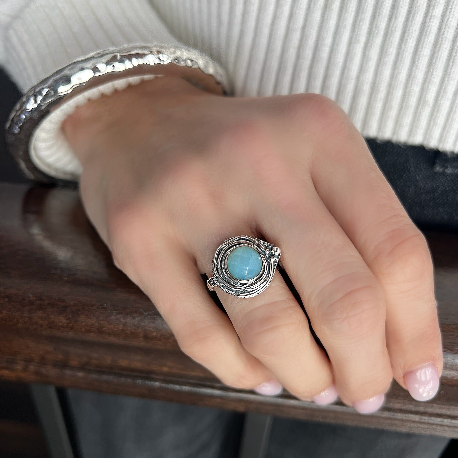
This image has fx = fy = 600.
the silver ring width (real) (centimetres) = 2
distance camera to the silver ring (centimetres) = 17
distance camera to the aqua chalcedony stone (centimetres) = 17
